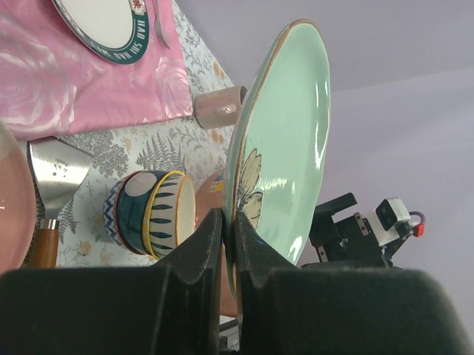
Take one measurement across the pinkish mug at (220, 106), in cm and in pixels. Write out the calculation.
True size ≈ 8.1 cm
Endpoints: (217, 90), (225, 126)
Size in the image = √((225 − 217)² + (126 − 90)²) = 37 px
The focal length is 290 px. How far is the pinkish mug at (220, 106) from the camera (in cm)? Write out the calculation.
Depth = focal length × true size ÷ size in the image = 290 × 8.1 ÷ 37 = 63.5 cm
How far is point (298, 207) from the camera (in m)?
0.244
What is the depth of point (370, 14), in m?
0.689
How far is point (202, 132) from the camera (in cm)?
70.5
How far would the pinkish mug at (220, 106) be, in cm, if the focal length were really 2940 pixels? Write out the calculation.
Depth = focal length × true size ÷ size in the image = 2940 × 8.1 ÷ 37 = 643.6 cm
